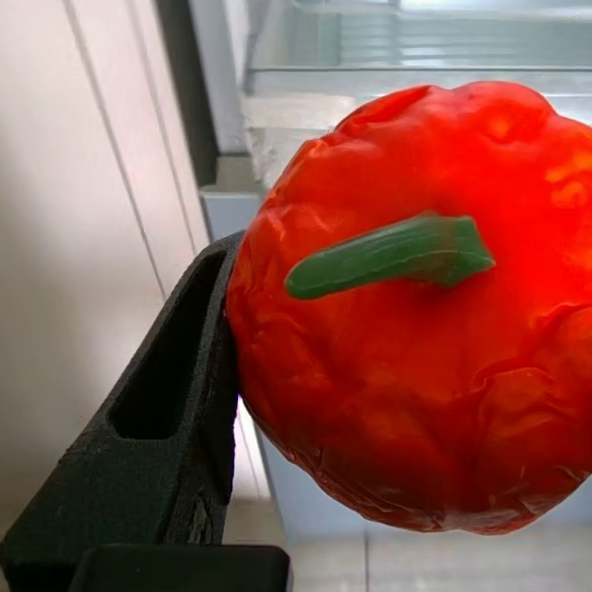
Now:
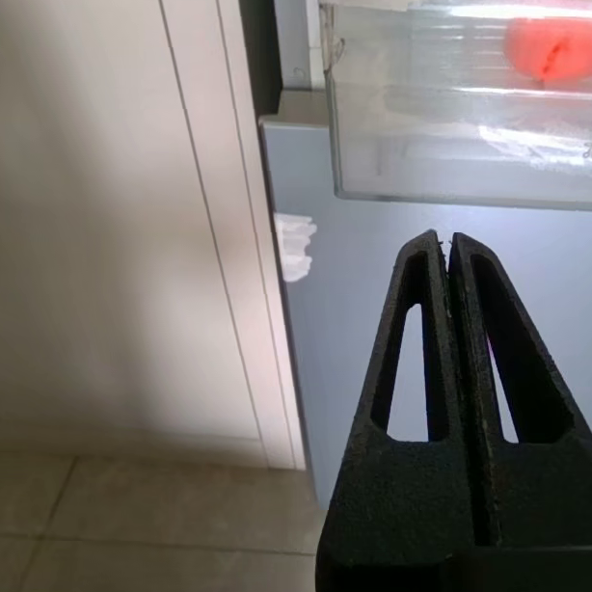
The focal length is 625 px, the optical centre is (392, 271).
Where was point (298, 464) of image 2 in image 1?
[261, 495]
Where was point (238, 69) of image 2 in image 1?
[175, 138]
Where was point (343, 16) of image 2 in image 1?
[271, 135]
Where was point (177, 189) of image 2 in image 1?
[122, 249]
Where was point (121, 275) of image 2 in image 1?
[70, 332]
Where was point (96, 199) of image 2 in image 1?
[41, 263]
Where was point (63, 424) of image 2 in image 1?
[19, 478]
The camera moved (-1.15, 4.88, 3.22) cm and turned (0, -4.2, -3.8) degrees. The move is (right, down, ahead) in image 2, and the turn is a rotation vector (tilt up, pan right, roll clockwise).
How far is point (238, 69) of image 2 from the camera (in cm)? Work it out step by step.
In image 1: (175, 138)
Lens distortion: small
With the camera's turn undone = (175, 138) rotated by (0, 4.2, 3.8) degrees = (234, 129)
Shift in y = 129 - 69 = 60 px
Pixels from centre = 129 - 271 = -142 px
Depth = (focal length · move down - pixels from centre · move ahead) / shift = (625 · 4.88 - (-142) · 3.22) / 60 = (3050 - (-457.24)) / 60 = 3507.24 / 60 = 58.5 cm
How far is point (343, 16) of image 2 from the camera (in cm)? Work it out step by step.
In image 1: (271, 135)
Lens distortion: small
With the camera's turn undone = (271, 135) rotated by (0, 4.2, 3.8) degrees = (327, 130)
Shift in y = 130 - 16 = 114 px
Pixels from centre = 130 - 271 = -141 px
Depth = (focal length · move down - pixels from centre · move ahead) / shift = (625 · 4.88 - (-141) · 3.22) / 114 = (3050 - (-454.02)) / 114 = 3504.02 / 114 = 30.7 cm
